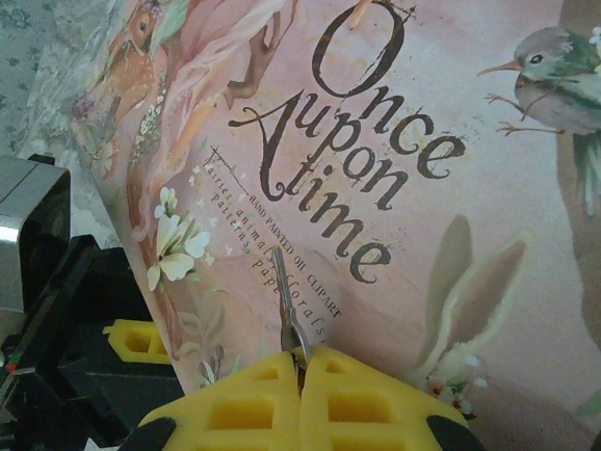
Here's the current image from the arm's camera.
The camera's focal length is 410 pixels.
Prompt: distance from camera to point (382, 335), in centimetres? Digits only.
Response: 8.7

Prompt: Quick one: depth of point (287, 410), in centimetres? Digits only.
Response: 6.7

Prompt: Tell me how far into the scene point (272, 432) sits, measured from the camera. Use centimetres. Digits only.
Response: 6.1

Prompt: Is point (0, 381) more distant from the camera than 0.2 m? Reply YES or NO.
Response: NO

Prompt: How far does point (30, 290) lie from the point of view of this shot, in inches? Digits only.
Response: 5.0

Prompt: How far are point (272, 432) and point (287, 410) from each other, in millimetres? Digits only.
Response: 6

